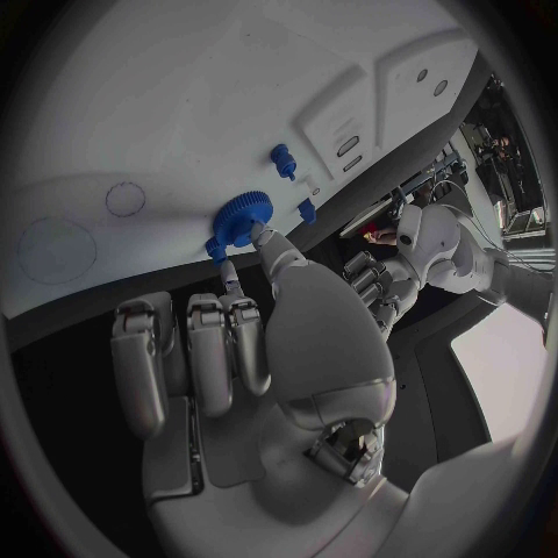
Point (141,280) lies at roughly 14cm from the camera.
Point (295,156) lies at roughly 11cm from the camera.
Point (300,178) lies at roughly 14cm from the camera.
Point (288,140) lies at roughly 9cm from the camera.
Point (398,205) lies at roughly 117cm from the camera.
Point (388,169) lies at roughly 24cm from the camera.
